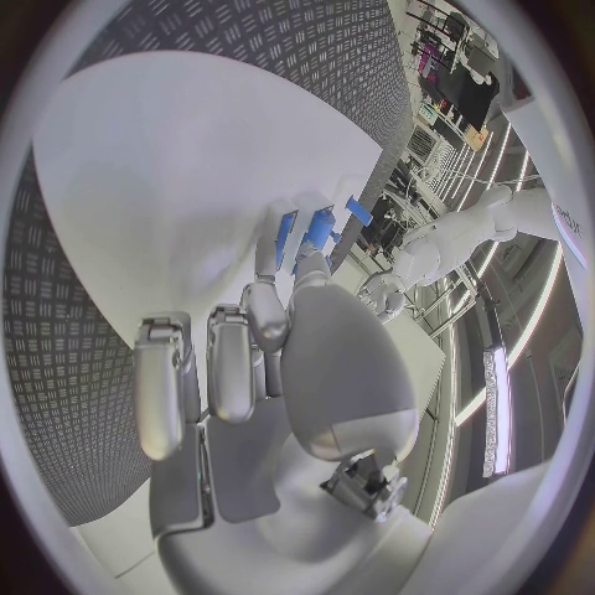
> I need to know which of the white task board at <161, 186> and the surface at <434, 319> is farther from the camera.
surface at <434, 319>
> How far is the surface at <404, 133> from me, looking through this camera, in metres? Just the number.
0.315
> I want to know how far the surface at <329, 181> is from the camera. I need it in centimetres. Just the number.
16.1
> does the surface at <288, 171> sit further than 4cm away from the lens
yep
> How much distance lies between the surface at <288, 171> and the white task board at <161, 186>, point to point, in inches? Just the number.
3.3
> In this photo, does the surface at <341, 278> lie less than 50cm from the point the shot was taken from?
nope
